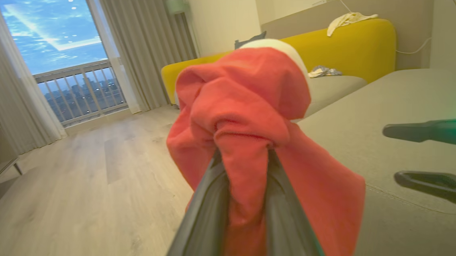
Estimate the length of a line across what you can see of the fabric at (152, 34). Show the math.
Real span ≈ 128.8 cm
Endpoints: (117, 47), (186, 22)
Span in the image = √((186 - 117)² + (47 - 22)²) = 73 px
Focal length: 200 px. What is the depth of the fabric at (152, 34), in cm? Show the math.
Distance = focal length × real span / span in the image = 200 × 128.8 / 73 = 352.9 cm
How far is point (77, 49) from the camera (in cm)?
292.5
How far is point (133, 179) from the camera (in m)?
1.276
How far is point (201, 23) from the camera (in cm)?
338.3
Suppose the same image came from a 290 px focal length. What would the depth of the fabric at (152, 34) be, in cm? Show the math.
Distance = focal length × real span / span in the image = 290 × 128.8 / 73 = 511.7 cm
